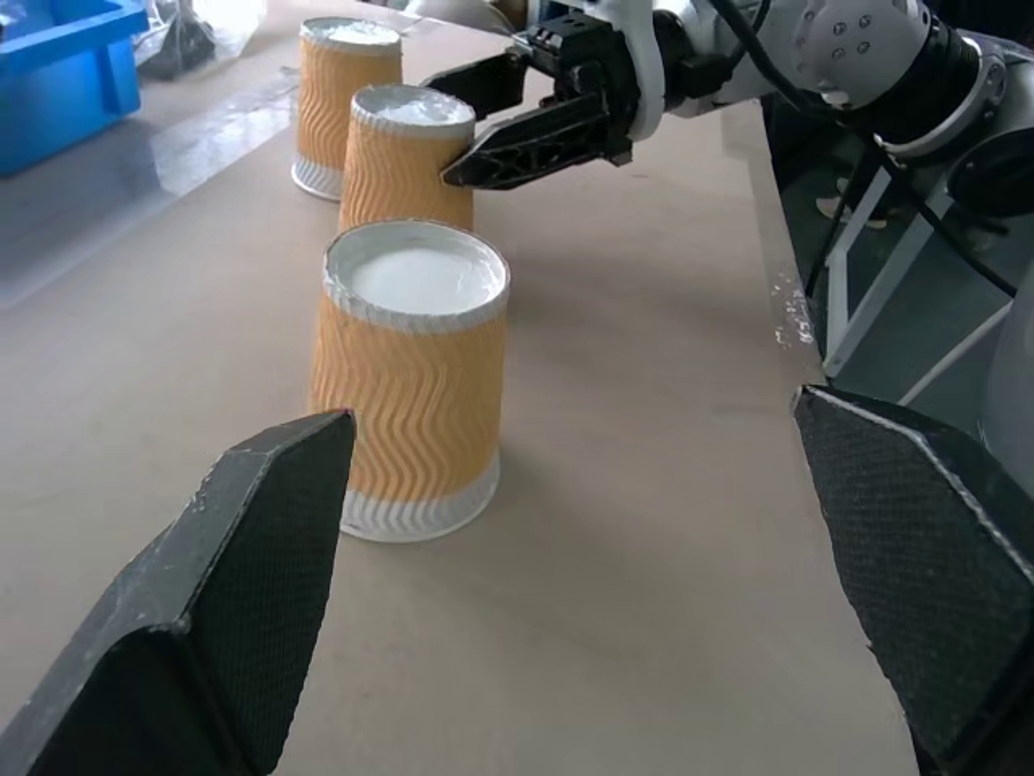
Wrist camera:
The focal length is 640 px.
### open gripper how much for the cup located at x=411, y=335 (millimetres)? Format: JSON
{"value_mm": 60}

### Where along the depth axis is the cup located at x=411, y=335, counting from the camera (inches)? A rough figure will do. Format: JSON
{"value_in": 7}

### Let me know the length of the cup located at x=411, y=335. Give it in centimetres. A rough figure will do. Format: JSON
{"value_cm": 10}

